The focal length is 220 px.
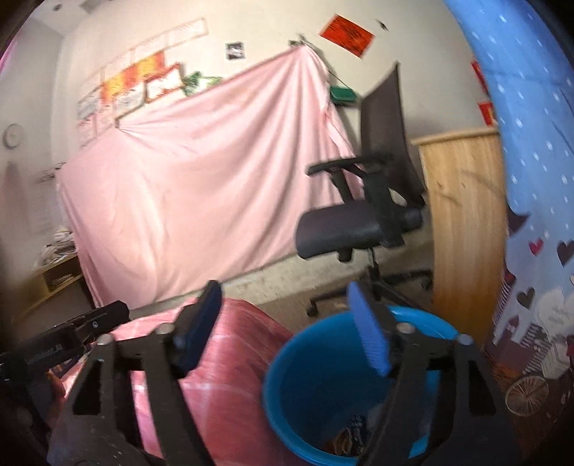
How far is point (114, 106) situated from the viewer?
38.91 inches

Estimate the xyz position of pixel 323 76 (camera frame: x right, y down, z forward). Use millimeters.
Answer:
(225, -861, 1016)

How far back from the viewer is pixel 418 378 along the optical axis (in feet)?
0.151

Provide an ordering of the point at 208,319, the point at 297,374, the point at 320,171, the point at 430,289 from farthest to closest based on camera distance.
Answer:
1. the point at 430,289
2. the point at 320,171
3. the point at 297,374
4. the point at 208,319

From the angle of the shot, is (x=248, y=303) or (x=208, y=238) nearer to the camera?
(x=248, y=303)

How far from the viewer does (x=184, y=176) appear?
3.679 feet

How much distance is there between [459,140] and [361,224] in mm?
377

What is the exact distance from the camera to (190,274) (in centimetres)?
121.8

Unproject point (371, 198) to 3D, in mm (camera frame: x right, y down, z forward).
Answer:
(226, -78, 530)

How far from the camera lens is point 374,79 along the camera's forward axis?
111.4 cm

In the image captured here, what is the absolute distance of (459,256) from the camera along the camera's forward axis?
1.569 ft

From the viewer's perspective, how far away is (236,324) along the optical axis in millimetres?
334

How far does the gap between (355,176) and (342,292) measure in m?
0.611

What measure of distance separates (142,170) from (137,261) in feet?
1.832

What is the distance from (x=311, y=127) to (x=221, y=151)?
0.507m

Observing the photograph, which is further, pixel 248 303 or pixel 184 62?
pixel 184 62

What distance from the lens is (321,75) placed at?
1.013 meters

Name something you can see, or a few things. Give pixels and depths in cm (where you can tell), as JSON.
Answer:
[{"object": "blue patterned curtain", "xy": [531, 215]}, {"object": "black office chair", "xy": [366, 219], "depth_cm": 66.8}, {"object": "blue plastic bin", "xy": [323, 376], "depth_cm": 30.4}, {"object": "pink checked cloth", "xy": [222, 376], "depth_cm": 21.5}]
